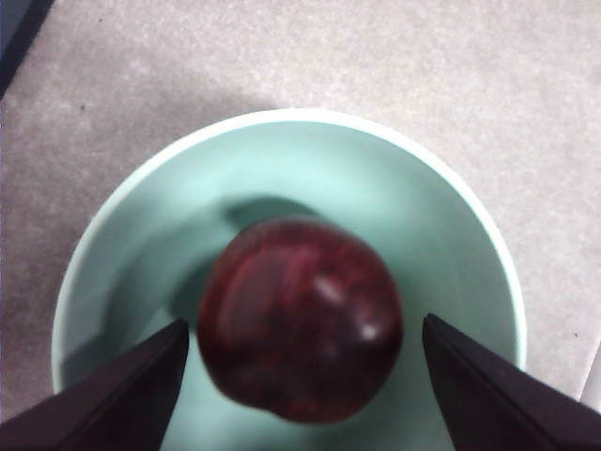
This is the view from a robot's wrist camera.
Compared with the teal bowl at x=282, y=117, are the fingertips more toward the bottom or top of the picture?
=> The fingertips are nearer the bottom of the picture than the teal bowl at x=282, y=117.
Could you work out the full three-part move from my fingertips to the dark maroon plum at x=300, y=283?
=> I'd say 3 mm left, 20 mm up and 9 mm back.
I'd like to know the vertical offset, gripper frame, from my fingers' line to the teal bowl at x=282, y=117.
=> Go 58 mm up.
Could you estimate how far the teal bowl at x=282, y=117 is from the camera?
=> Somewhere near 111 mm.
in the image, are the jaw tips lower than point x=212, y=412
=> No.
